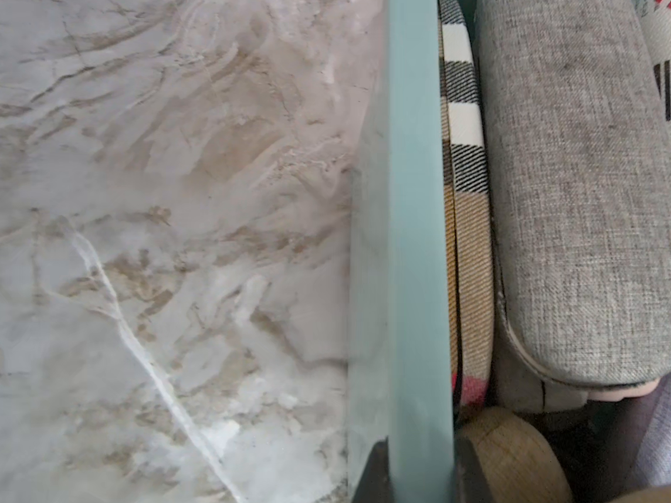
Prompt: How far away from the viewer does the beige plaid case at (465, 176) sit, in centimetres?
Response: around 13.5 cm

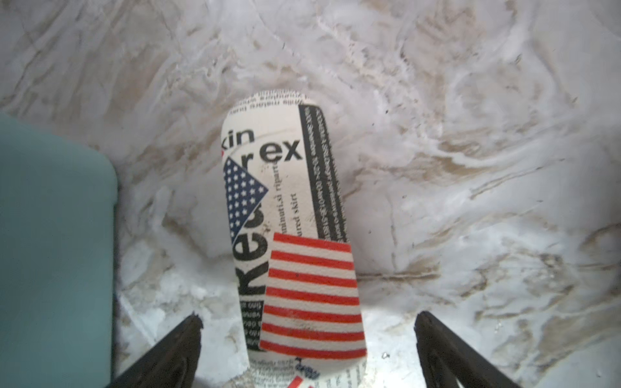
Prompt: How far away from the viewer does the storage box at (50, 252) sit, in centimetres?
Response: around 10.9 cm

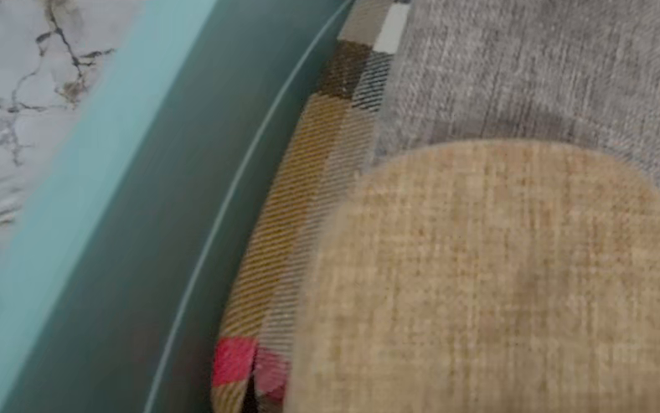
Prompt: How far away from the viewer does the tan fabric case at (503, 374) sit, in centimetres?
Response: around 6.8 cm

